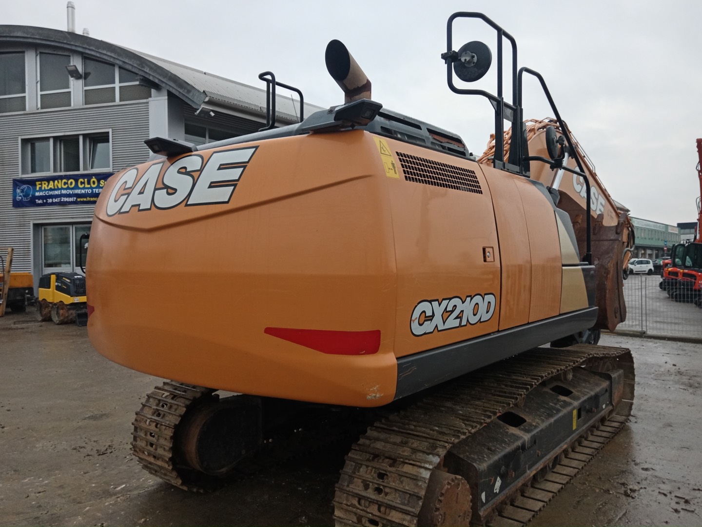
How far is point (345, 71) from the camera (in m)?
2.686
